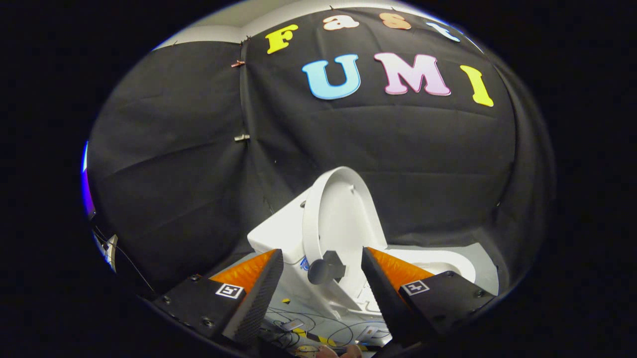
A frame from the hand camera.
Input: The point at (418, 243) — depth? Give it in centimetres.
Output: 89.4
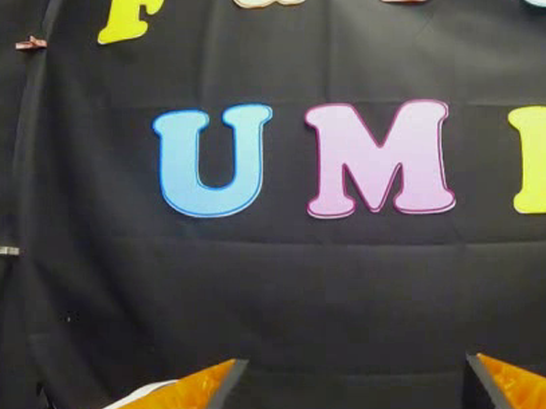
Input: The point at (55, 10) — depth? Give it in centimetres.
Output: 158.6
